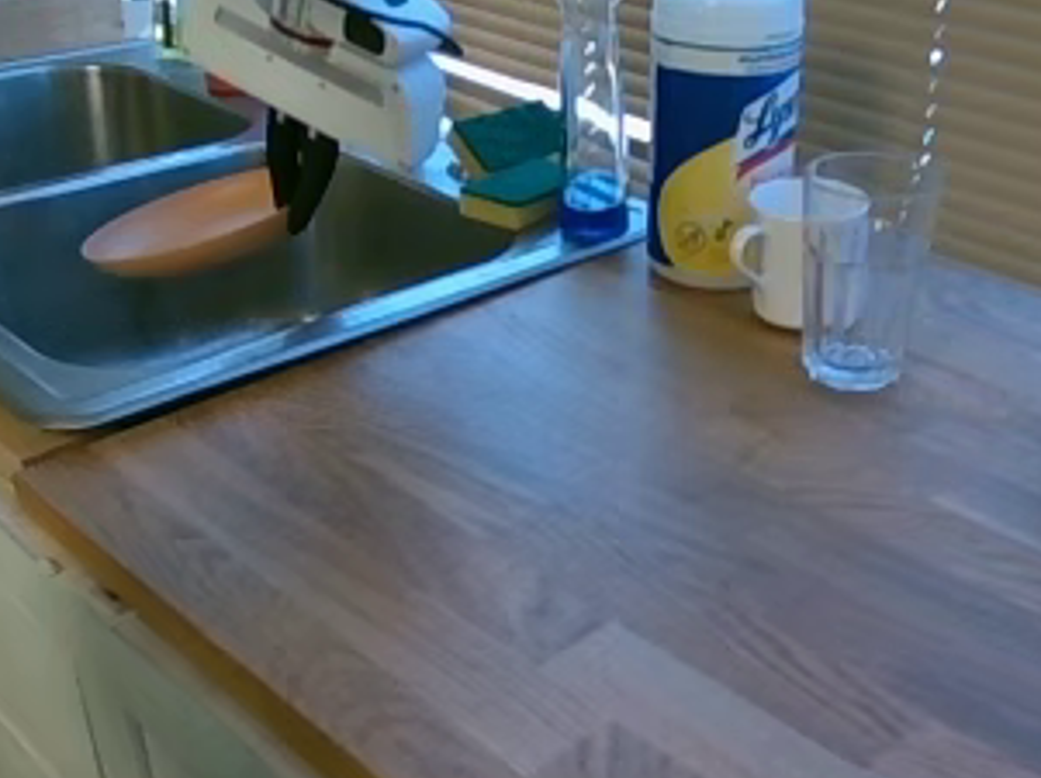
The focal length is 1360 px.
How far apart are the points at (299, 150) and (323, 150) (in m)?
0.020
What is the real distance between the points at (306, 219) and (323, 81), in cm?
12.3
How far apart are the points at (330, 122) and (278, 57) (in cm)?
5.5
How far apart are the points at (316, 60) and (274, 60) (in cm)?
3.5
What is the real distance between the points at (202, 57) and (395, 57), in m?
0.182
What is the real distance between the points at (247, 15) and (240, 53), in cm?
2.8
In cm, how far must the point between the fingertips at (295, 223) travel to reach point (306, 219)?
1.3
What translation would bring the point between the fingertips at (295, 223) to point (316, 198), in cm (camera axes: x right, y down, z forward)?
1.9, -1.4, -1.7
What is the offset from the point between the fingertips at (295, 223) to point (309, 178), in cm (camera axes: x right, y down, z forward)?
2.0, -2.4, -4.3
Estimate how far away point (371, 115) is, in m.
0.908
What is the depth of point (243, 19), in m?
0.925
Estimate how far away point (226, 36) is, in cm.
93.6
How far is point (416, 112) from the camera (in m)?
0.889
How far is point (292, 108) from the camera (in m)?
0.939
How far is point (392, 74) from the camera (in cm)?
87.3
